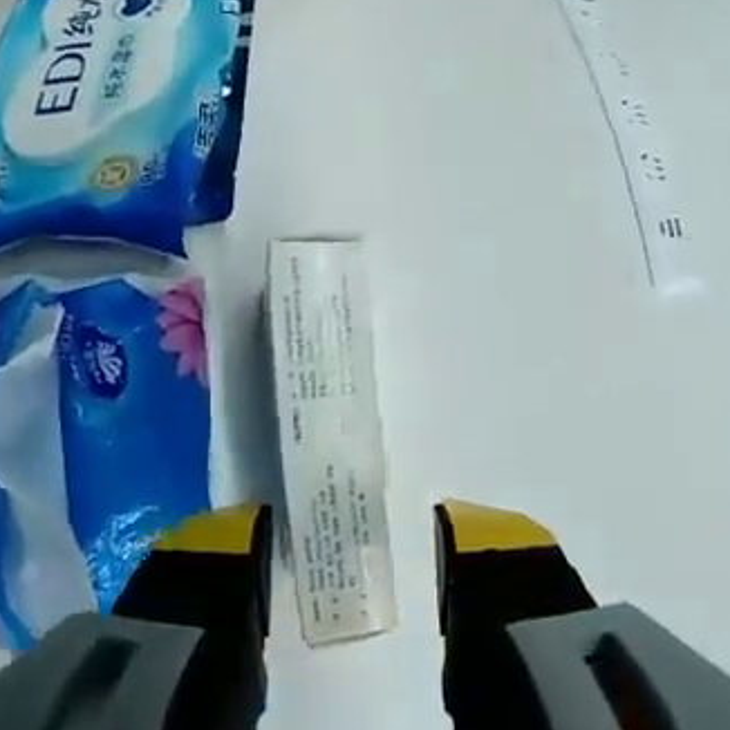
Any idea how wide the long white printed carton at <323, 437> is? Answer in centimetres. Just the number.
2.7
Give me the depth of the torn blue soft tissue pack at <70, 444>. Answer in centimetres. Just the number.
10.3
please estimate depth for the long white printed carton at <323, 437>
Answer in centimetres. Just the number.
11.9
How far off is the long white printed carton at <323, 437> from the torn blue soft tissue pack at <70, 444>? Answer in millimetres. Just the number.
68
